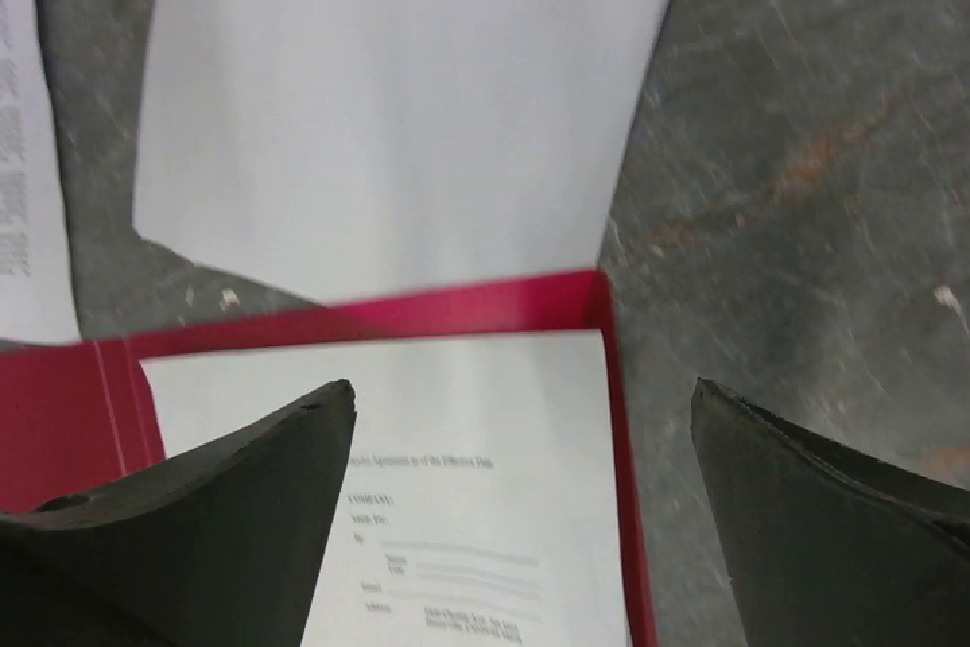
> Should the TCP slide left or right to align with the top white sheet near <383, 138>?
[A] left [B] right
A
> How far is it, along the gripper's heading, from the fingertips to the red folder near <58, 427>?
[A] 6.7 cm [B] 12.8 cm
A
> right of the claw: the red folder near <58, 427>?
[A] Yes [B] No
B
